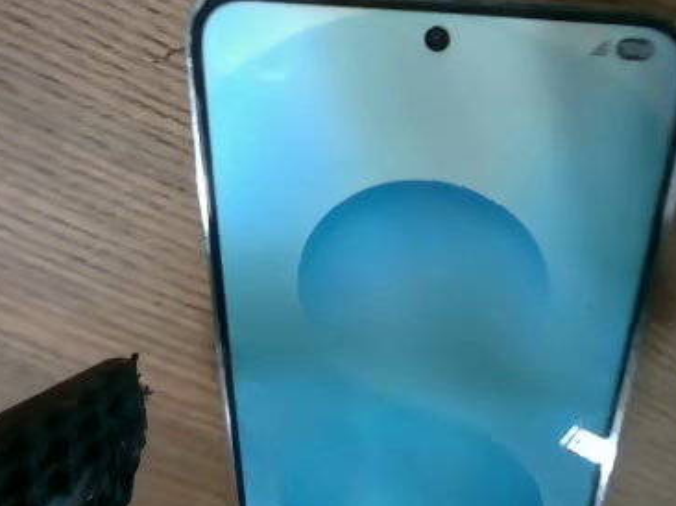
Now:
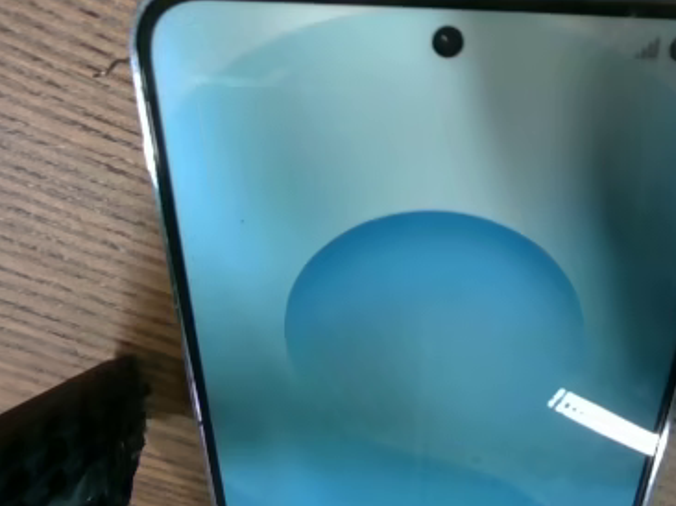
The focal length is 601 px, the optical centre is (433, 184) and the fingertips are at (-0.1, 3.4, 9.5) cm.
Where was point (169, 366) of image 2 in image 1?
[197, 316]
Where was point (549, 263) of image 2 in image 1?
[521, 228]
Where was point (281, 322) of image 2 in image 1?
[296, 267]
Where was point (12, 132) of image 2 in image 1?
[85, 107]
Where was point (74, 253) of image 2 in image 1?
[125, 212]
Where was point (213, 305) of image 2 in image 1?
[239, 252]
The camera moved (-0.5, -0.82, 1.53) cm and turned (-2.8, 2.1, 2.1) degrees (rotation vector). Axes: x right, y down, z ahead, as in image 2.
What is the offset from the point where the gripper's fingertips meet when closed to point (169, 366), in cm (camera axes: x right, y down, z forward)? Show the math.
In image 1: (197, 316)
Lens distortion: small
Without the rotation = (197, 316) rotated by (2.8, -2.1, -2.1) degrees = (178, 296)
Disparity in y = 296 - 366 = -70 px
Pixels from centre = 296 - 184 = 112 px
Depth = (focal length * move down - pixels from centre * move ahead) / disparity = (601 * (-0.82) - 112 * 1.53) / (-70) = (-492.82 - 171.36) / (-70) = -664.18 / (-70) = 9.5 cm
Right of the camera = (x - centre x) * depth / focal length = (169 - 433) * 9.5 / 601 = -4.2 cm
Down from the camera = (y - centre y) * depth / focal length = (366 - 184) * 9.5 / 601 = 2.9 cm
From the fingertips = (right, down, depth) - fingertips = (-4.2, 2.9, 9.5) - (-0.1, 3.4, 9.5) = (-4.1, -0.5, 0.0) cm
Between the fingers? maybe
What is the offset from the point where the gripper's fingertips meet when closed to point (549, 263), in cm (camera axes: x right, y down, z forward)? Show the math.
In image 1: (521, 228)
Lens distortion: small
Without the rotation = (521, 228) rotated by (2.8, -2.1, -2.1) degrees = (499, 196)
Disparity in y = 196 - 263 = -67 px
Pixels from centre = 196 - 184 = 12 px
Depth = (focal length * move down - pixels from centre * move ahead) / disparity = (601 * (-0.82) - 12 * 1.53) / (-67) = (-492.82 - 18.36) / (-67) = -511.18 / (-67) = 7.6 cm
Right of the camera = (x - centre x) * depth / focal length = (549 - 433) * 7.6 / 601 = 1.5 cm
Down from the camera = (y - centre y) * depth / focal length = (263 - 184) * 7.6 / 601 = 1.0 cm
From the fingertips = (right, down, depth) - fingertips = (1.5, 1.0, 7.6) - (-0.1, 3.4, 9.5) = (1.6, -2.4, -1.9) cm
Between the fingers? no
